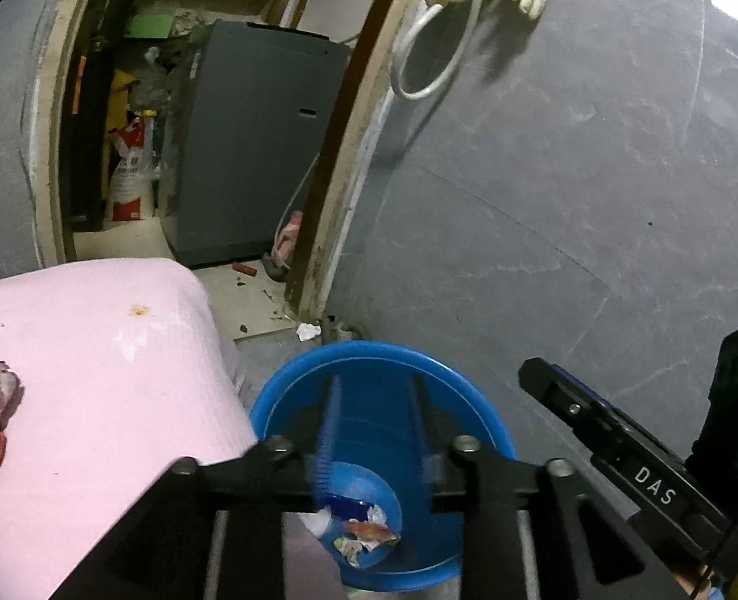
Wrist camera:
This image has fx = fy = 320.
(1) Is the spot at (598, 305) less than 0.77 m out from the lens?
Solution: Yes
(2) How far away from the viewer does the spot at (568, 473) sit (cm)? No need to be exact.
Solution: ~6 cm
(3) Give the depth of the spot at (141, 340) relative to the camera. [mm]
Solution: ~165 mm
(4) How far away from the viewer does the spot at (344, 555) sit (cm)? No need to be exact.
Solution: ~35 cm
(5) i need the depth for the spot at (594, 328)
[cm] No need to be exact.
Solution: ~48 cm
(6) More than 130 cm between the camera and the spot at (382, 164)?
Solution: No
